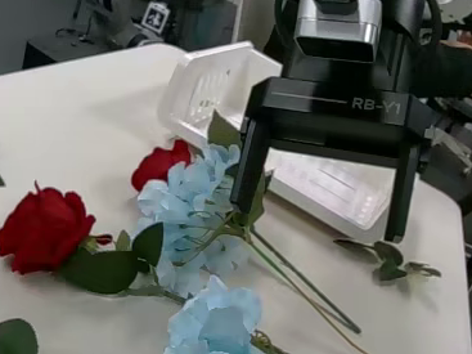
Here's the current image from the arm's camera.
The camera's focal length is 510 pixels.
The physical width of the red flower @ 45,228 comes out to 7.8 centimetres.
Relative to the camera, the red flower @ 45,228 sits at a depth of 40.7 centimetres.
